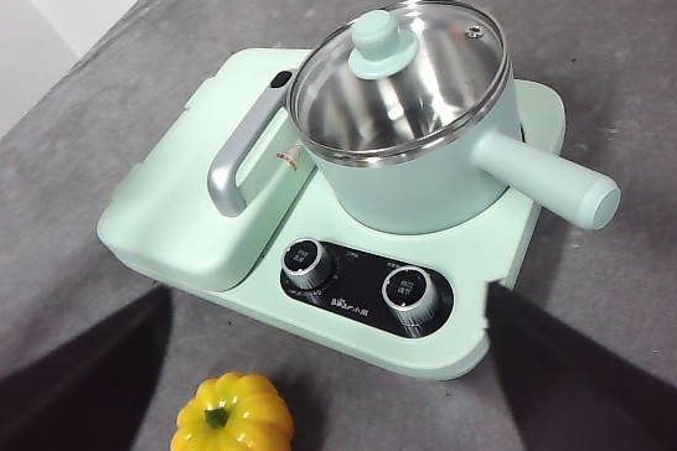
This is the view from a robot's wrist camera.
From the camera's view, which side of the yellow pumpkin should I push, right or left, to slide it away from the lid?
right

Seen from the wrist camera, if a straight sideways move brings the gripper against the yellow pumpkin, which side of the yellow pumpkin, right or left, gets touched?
right

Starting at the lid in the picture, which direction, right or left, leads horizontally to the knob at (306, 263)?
left

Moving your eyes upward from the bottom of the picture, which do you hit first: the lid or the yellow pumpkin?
the yellow pumpkin

